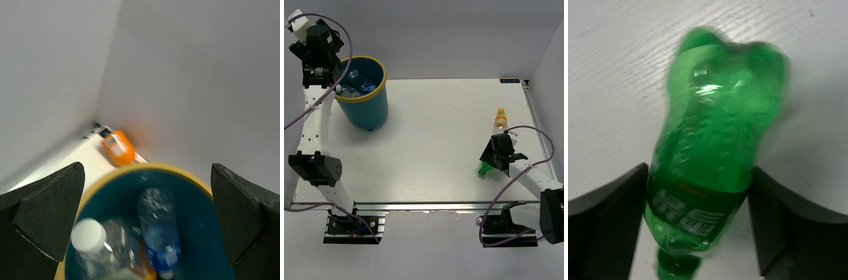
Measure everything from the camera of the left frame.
[INFO] camera-to-blue label at x=162, y=258 distance: 38 cm
[INFO] the blue label at x=162, y=258 sideways distance from gripper: 2 cm right
[INFO] lateral correction for the white cap at x=89, y=236: 7 cm left
